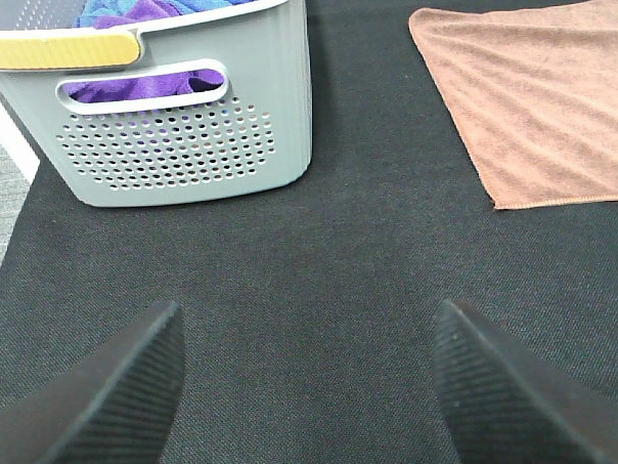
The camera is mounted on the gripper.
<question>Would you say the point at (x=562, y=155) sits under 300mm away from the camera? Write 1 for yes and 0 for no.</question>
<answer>0</answer>
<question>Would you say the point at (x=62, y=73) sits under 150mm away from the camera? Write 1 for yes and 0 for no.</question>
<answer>0</answer>
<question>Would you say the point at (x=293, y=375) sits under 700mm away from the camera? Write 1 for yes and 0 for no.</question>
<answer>1</answer>
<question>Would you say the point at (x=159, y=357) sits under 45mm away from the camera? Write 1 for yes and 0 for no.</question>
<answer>0</answer>
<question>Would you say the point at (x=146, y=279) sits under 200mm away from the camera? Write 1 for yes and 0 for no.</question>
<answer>0</answer>
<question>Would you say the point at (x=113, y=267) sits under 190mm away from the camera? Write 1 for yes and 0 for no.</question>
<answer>0</answer>
